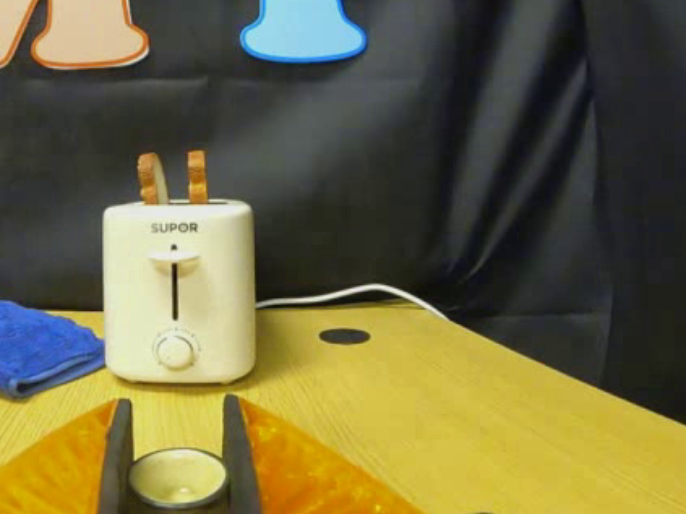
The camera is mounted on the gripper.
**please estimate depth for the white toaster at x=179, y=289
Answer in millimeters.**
Roughly 413 mm from the viewpoint.

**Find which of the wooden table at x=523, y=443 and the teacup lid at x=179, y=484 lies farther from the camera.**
The wooden table, it's more distant.

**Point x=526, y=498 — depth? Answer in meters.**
0.268 m, roughly.

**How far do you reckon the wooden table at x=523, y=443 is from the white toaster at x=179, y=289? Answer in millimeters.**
302 mm

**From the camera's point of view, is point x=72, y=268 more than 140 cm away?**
No

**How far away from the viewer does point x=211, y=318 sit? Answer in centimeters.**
About 42.4 cm.

